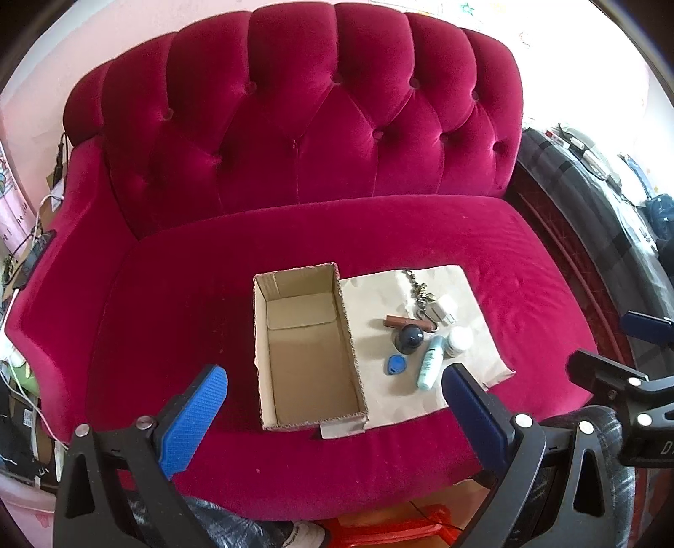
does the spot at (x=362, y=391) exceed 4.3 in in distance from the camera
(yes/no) yes
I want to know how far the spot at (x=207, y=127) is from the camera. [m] 0.41 m
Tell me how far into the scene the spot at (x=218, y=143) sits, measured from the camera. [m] 0.44 m
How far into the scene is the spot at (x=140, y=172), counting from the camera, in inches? 17 in
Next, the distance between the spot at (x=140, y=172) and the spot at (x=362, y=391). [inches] 25 in
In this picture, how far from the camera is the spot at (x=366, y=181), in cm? 56 cm
